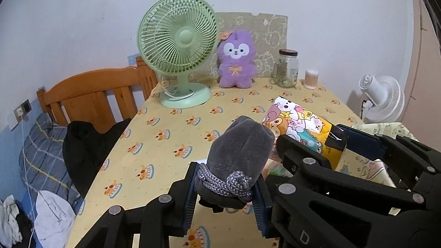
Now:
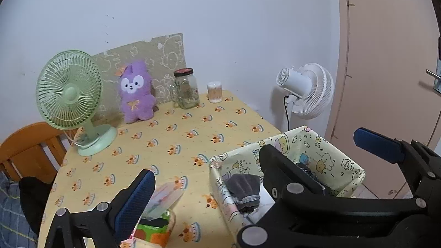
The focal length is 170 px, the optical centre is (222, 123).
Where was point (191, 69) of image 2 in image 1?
[295, 52]
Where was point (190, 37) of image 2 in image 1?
[294, 23]
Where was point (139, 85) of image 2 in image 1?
[244, 53]
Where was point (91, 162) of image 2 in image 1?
[183, 115]
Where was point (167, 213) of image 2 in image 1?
hidden
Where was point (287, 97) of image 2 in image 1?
[365, 102]
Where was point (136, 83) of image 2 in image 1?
[241, 50]
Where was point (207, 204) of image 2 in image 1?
hidden
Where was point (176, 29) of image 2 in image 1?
[283, 11]
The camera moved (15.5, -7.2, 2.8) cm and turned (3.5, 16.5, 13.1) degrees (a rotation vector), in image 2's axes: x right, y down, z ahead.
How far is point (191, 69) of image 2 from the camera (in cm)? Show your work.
In image 1: (295, 52)
Lens distortion: too large to triangulate
Estimated depth ~ 57.2 cm
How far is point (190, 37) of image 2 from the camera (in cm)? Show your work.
In image 1: (294, 23)
Lens distortion: too large to triangulate
Estimated depth ~ 61.7 cm
